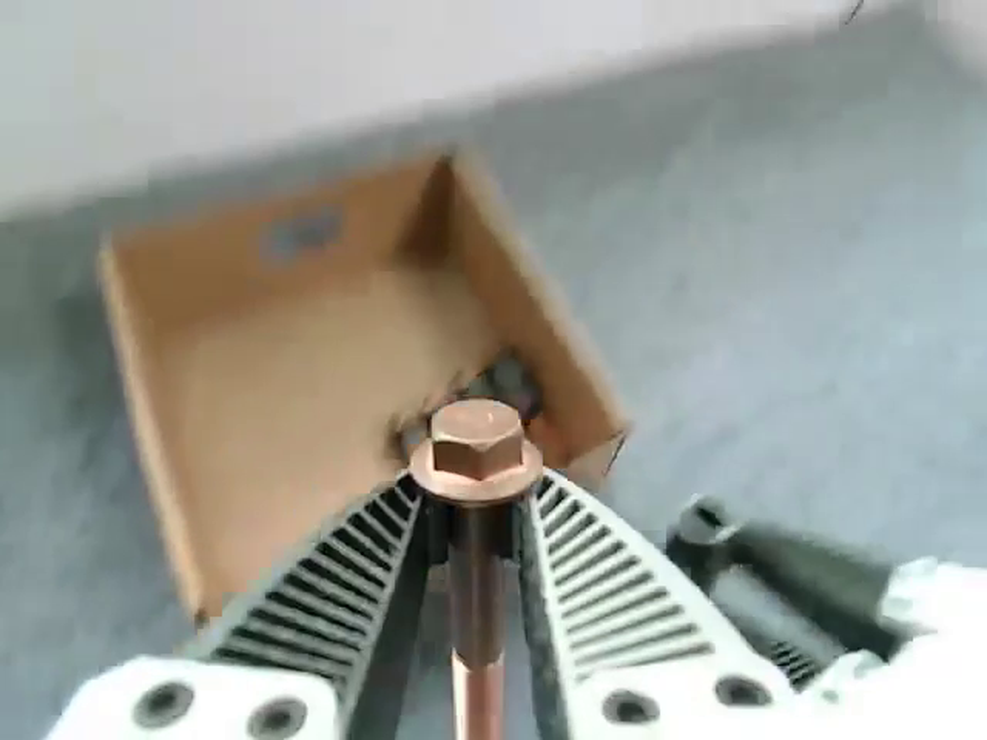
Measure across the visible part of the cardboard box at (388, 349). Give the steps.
Actual span ~ 17.7 cm
Endpoints: (136, 434), (547, 297)
Apparent span = sqrt((547 - 136)**2 + (434 - 297)**2) = 433 px
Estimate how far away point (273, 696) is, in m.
0.071
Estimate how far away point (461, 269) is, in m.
0.388
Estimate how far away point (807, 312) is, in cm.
41.3
